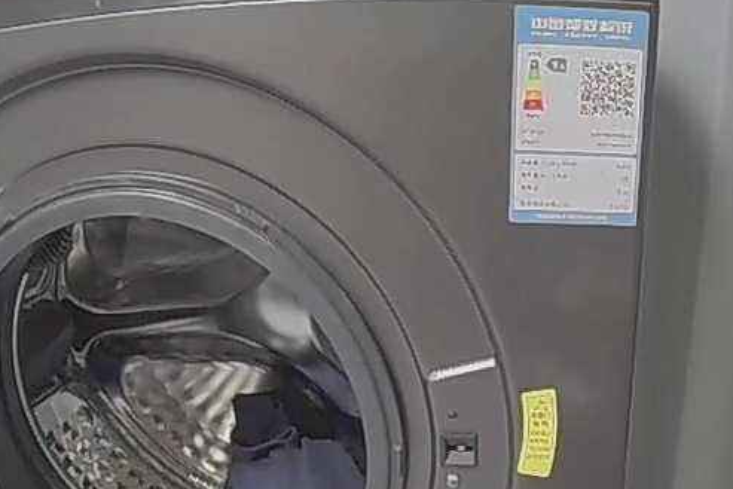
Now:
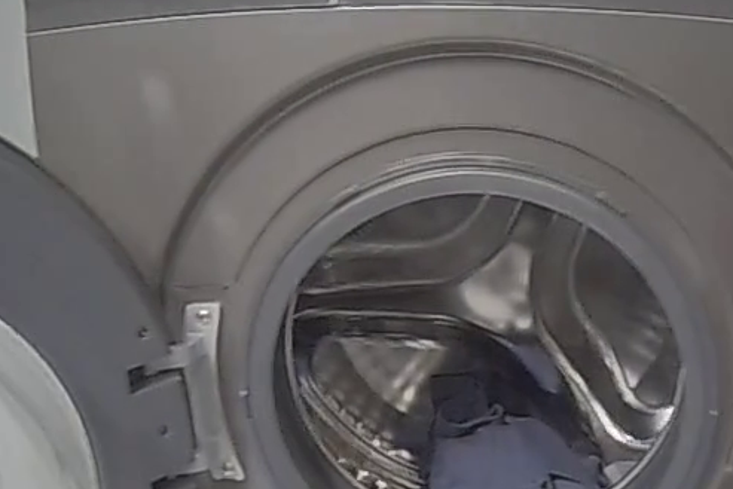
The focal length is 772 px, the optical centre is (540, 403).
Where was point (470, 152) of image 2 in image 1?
[112, 171]
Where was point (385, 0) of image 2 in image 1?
[19, 21]
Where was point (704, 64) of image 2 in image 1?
[332, 53]
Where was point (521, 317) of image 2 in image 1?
[311, 334]
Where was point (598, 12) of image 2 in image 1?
[212, 8]
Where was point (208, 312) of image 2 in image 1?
out of view
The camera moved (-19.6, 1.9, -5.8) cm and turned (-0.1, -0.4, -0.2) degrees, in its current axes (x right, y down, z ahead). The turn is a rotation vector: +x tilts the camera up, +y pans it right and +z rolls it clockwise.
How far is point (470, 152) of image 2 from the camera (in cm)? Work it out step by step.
In image 1: (112, 171)
Lens distortion: too large to triangulate
Depth by eye ≈ 45.2 cm
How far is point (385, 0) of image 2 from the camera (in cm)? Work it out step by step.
In image 1: (19, 21)
Lens distortion: too large to triangulate
Depth by eye ≈ 40.5 cm
